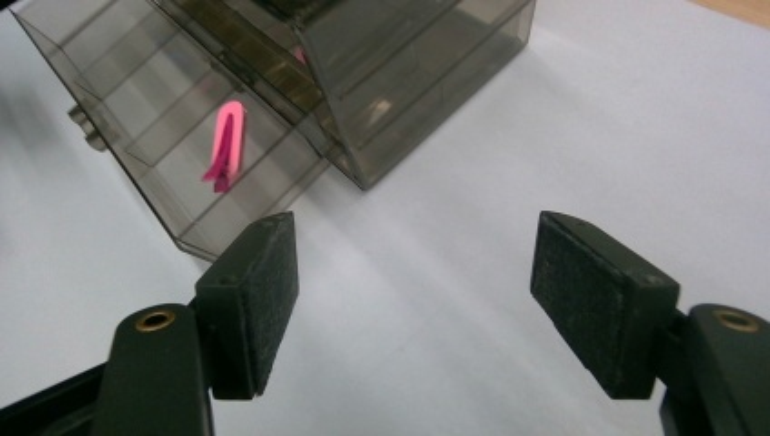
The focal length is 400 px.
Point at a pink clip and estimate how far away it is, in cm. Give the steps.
Location: (226, 144)
Edges: (212, 143), (243, 149)
Span in pixels = √((243 − 212)² + (149 − 143)²) = 32 px
Physical span ≈ 1.6 cm
Depth = focal length × physical span / span in pixels = 400 × 1.6 / 32 = 20.0 cm
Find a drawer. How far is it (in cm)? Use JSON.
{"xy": [137, 128], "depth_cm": 26.5}
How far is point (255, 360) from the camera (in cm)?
7.1
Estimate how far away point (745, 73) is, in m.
0.201
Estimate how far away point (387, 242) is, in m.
0.197
